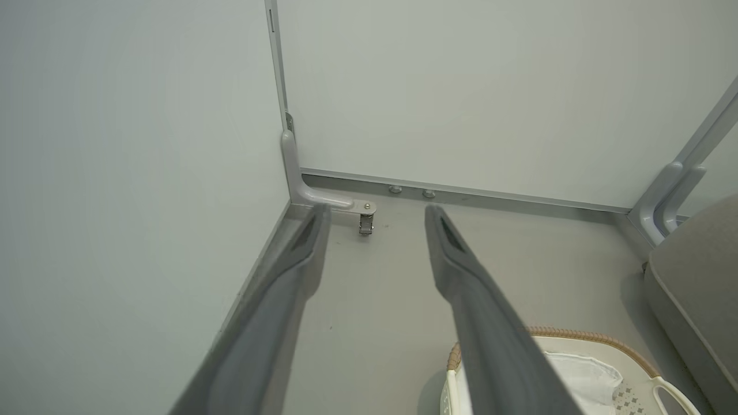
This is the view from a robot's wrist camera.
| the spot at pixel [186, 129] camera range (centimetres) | 29 |
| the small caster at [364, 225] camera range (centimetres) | 62 |
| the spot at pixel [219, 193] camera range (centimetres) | 37 |
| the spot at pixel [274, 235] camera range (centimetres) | 57 |
